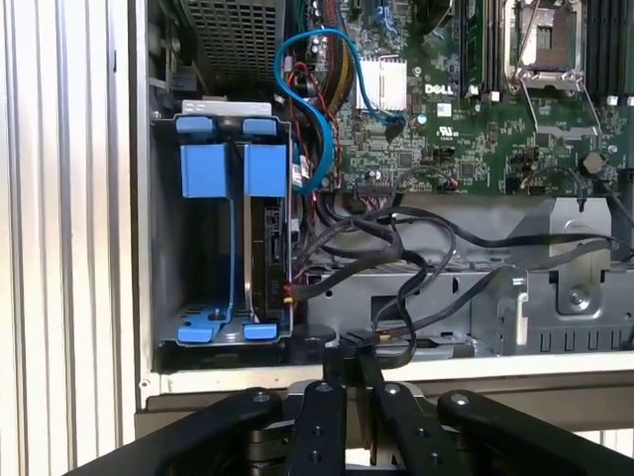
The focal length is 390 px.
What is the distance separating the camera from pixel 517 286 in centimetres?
21.7

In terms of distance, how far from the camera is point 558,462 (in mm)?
78

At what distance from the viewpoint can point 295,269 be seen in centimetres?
23.0

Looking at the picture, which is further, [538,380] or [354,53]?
[354,53]

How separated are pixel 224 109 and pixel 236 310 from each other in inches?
4.68

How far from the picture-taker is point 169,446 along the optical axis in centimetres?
8.4

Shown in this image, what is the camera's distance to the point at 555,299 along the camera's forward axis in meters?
0.28

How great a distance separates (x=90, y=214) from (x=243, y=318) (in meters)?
0.19

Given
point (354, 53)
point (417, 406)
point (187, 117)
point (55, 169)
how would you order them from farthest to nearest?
point (55, 169)
point (354, 53)
point (187, 117)
point (417, 406)

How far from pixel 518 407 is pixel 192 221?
9.26 inches

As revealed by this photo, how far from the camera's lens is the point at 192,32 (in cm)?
22.1

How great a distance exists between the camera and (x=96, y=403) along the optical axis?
33.7 cm

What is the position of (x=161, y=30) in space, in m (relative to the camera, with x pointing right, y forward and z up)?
(-0.081, 0.204, 0.112)

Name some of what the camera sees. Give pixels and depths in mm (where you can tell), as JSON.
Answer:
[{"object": "thin blue cable", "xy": [319, 120]}, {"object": "disk", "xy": [267, 238], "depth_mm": 206}, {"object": "green motherboard", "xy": [445, 129], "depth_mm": 351}]

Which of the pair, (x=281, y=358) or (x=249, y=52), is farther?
(x=249, y=52)

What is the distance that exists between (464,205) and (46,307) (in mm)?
383

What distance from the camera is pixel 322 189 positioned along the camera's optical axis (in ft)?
1.11

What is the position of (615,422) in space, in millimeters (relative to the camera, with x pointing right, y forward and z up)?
(164, 212, -98)
